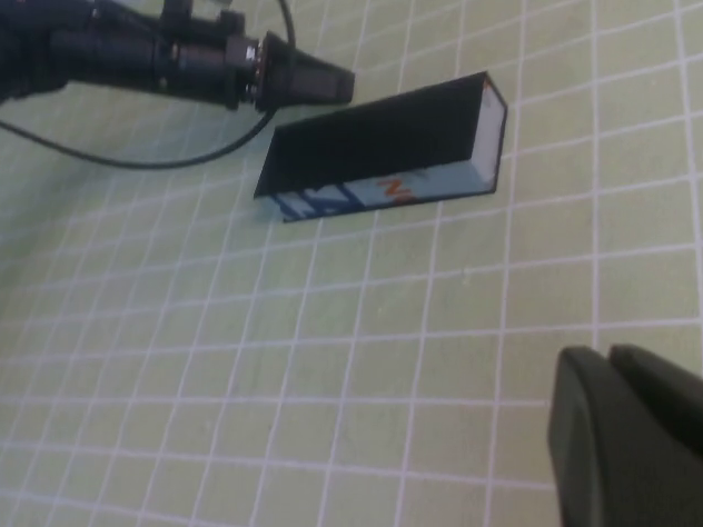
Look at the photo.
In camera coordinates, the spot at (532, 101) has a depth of 41.8 centimeters.
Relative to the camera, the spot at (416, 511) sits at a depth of 33.6 centimeters.
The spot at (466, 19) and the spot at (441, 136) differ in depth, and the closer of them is the spot at (441, 136).
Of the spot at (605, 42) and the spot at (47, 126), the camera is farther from the spot at (47, 126).
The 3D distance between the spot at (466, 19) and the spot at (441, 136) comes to 13.1 centimeters.
